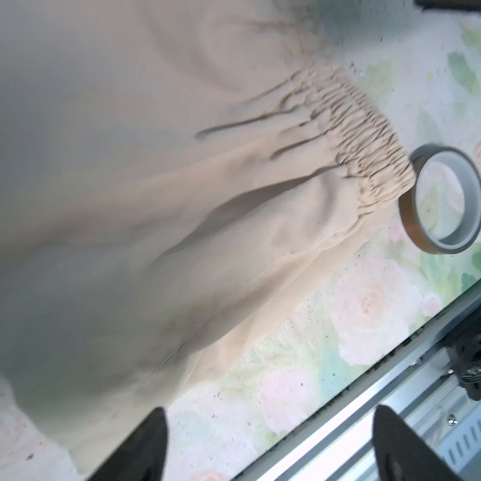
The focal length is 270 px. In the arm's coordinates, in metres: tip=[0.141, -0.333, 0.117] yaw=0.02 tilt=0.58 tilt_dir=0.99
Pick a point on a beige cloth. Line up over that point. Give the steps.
Beige cloth: pixel (149, 162)
Going straight down, the gripper lands at: (221, 345)
Gap right in the picture ≈ -0.042 m
Gap up in the picture ≈ 0.107 m
Picture right, in the arm's axes = (cos(yaw), sin(yaw)) = (cos(0.02), sin(0.02)) = (1.000, 0.020)
Picture up, in the arm's axes = (-sin(yaw), cos(yaw)) = (-0.020, 1.000)
Move = gap right × picture right + gap up × picture up = -0.042 × (1.000, 0.020) + 0.107 × (-0.020, 1.000) = (-0.044, 0.106) m
Target = tip + move = (0.141, -0.333) + (-0.044, 0.106) = (0.097, -0.227) m
Length of the move = √((-0.044)² + 0.106²) = 0.115 m
Lined up already (within 0.02 m)? 0.115 ≥ 0.02, so no
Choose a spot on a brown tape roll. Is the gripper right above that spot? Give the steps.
Brown tape roll: pixel (448, 156)
Going straight down, the gripper lands at: (221, 345)
Gap right in the picture ≈ 0.212 m
Gap up in the picture ≈ 0.141 m
Picture right, in the arm's axes = (cos(yaw), sin(yaw)) = (cos(0.02), sin(0.02)) = (1.000, 0.020)
Picture up, in the arm's axes = (-sin(yaw), cos(yaw)) = (-0.020, 1.000)
Move = gap right × picture right + gap up × picture up = 0.212 × (1.000, 0.020) + 0.141 × (-0.020, 1.000) = (0.209, 0.145) m
Target = tip + move = (0.141, -0.333) + (0.209, 0.145) = (0.350, -0.188) m
Length of the move = √(0.209² + 0.145²) = 0.254 m
Lined up (within 0.02 m)? 0.254 ≥ 0.02, so no
